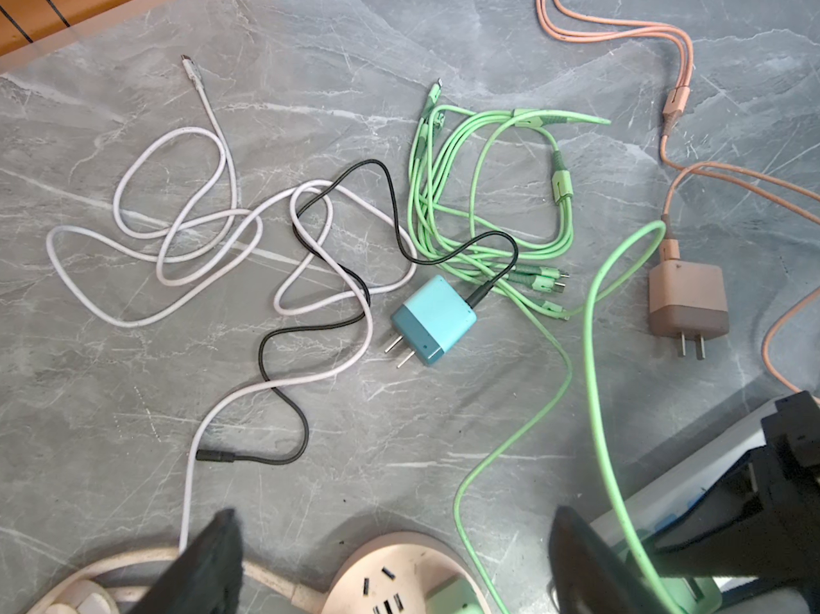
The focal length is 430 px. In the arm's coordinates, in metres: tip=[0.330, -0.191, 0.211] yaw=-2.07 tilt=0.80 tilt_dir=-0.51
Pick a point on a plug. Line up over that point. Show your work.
Plug: at (688, 309)
Where the gripper would land: (391, 478)
Gap right in the image ≈ 0.199 m
Gap up in the image ≈ 0.097 m
Image right, in the arm's axes = (cos(yaw), sin(yaw)) = (cos(-2.07), sin(-2.07)) = (-0.479, -0.878)
Image up, in the arm's axes = (-sin(yaw), cos(yaw)) = (0.878, -0.479)
Move = gap right × image right + gap up × image up = 0.199 × (-0.479, -0.878) + 0.097 × (0.878, -0.479) = (-0.010, -0.221) m
New position = tip + move = (0.330, -0.191) + (-0.010, -0.221) = (0.320, -0.412) m
Length of the move = √((-0.010)² + (-0.221)²) = 0.221 m
Lined up already (within 0.02 m)? 0.221 ≥ 0.02, so no
